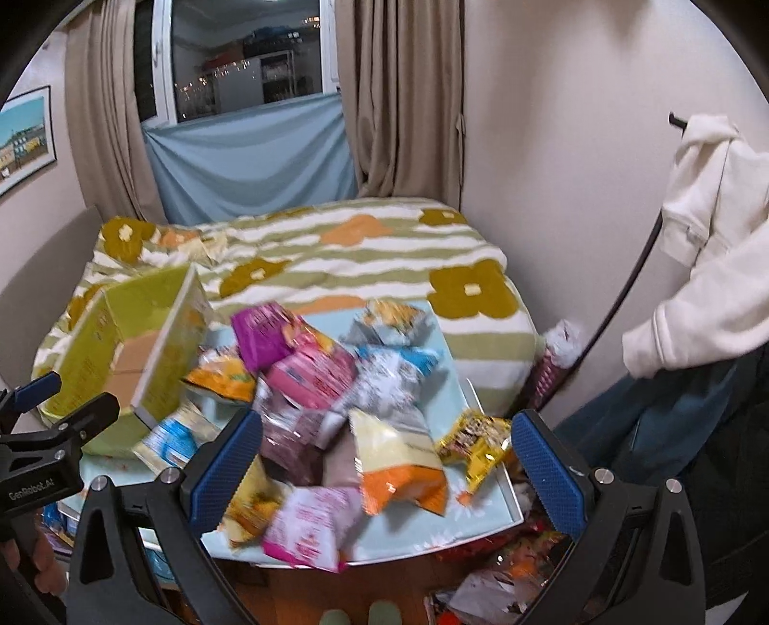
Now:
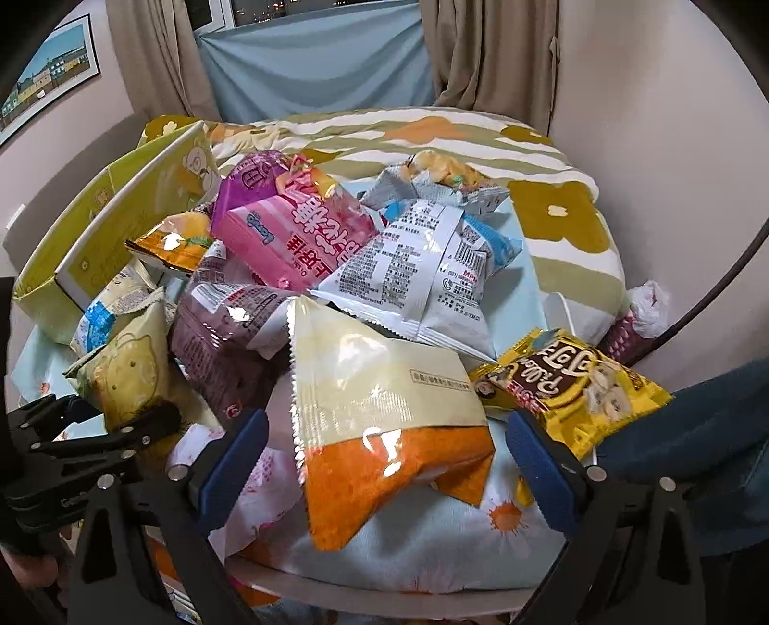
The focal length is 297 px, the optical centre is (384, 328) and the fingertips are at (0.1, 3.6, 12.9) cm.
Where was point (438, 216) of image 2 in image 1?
[387, 368]
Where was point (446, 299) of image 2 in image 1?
[399, 409]
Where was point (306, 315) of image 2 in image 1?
[361, 419]
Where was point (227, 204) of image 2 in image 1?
[256, 351]
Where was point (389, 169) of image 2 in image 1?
[355, 318]
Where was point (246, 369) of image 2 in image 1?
[312, 456]
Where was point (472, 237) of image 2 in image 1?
[407, 370]
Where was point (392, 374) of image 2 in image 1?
[397, 444]
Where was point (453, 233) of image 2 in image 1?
[396, 373]
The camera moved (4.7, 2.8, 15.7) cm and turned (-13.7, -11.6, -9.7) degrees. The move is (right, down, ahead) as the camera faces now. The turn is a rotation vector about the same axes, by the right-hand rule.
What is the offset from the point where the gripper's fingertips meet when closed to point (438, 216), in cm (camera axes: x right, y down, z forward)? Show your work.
Match in image 1: (387, 368)
Lens distortion: too large to triangulate
Depth ≈ 15.8 cm
Right of the camera ≈ 3.0 cm
Down from the camera ≈ -6.3 cm
From the fingertips = (right, down, depth) − fingertips = (3.0, -6.3, 15.8) − (0.1, 3.6, 12.9) = (2.9, -9.9, 2.9) cm
Between the fingers? no
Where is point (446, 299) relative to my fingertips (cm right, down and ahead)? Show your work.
Match in image 1: (399, 409)
Lens distortion: too large to triangulate
Depth ≈ 14.7 cm
Right of the camera = (x − centre x) × depth / focal length = (446 − 384) × 14.7 / 297 = 3.1 cm
Down from the camera = (y − centre y) × depth / focal length = (299 − 328) × 14.7 / 297 = -1.4 cm
From the fingertips = (right, down, depth) − fingertips = (3.1, -1.4, 14.7) − (0.1, 3.6, 12.9) = (3.0, -5.0, 1.8) cm
Between the fingers? no
